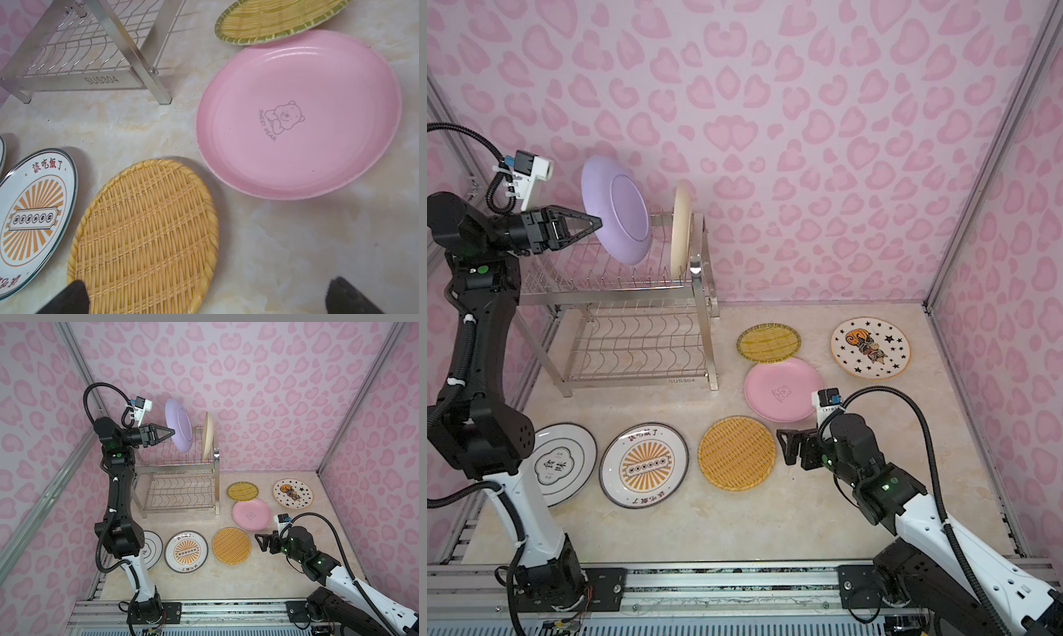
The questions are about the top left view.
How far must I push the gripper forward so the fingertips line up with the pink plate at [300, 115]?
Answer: ~195 mm
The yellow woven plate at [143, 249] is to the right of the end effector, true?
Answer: no
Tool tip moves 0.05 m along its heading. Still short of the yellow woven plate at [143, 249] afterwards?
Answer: yes
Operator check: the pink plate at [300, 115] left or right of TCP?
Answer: right
